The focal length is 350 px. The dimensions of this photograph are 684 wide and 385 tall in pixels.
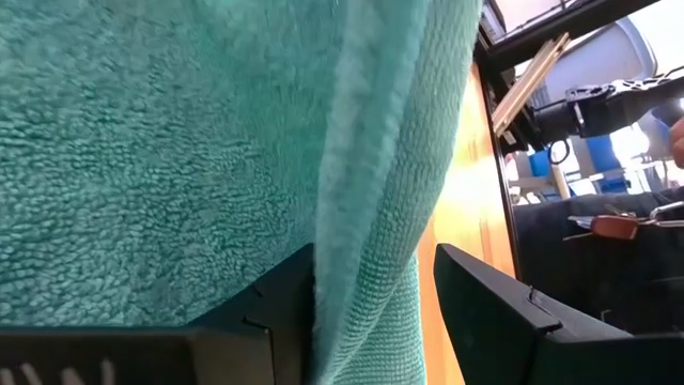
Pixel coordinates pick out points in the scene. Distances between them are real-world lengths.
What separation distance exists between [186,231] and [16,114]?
0.048 metres

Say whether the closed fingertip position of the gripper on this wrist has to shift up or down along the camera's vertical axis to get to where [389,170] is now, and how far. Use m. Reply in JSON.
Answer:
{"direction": "up", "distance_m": 0.025}

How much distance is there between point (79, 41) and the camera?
0.093m

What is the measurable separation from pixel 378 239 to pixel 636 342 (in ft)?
0.178

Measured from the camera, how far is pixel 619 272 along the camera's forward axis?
52.7 centimetres

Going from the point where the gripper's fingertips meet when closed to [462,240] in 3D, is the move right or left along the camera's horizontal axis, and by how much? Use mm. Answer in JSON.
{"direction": "right", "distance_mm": 84}

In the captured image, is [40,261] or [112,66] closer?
[40,261]

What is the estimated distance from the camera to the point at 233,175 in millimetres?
118

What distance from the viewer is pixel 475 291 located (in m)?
0.076

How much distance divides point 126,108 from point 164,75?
0.017 m

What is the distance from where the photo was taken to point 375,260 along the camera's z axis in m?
0.088

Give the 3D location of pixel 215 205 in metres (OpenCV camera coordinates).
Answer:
(-0.042, 0.003, 0.112)

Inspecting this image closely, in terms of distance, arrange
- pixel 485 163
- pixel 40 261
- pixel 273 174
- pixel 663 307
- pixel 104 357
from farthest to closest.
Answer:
pixel 663 307, pixel 485 163, pixel 273 174, pixel 40 261, pixel 104 357

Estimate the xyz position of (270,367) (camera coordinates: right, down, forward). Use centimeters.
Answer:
(-1.3, 3.0, 6.1)

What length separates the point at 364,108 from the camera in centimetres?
8.1

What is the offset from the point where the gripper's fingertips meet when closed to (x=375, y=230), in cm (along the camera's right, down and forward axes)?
(-0.3, -1.0, -2.3)

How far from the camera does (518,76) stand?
0.484 metres

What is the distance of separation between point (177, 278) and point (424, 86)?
8.5 cm

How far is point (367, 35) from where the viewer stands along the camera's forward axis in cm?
7.8

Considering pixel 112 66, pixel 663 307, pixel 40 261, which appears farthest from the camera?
pixel 663 307

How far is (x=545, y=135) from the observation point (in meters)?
0.633

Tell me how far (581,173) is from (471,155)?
7.339 feet

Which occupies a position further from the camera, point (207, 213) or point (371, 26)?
point (207, 213)

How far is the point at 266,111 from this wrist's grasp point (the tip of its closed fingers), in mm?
66

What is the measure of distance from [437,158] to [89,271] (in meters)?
0.090

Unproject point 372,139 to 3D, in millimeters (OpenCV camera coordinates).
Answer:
(6, -13, 82)

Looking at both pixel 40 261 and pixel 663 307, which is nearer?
pixel 40 261
